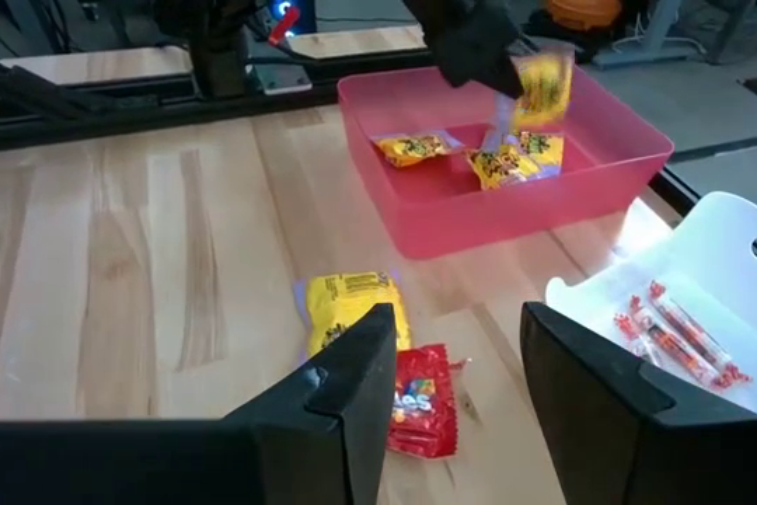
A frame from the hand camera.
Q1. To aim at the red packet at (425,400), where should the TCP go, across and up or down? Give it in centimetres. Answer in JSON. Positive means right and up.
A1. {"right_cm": -1.1, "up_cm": -11.9}

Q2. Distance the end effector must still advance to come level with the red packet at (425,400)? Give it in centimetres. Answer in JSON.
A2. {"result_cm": 12.2}

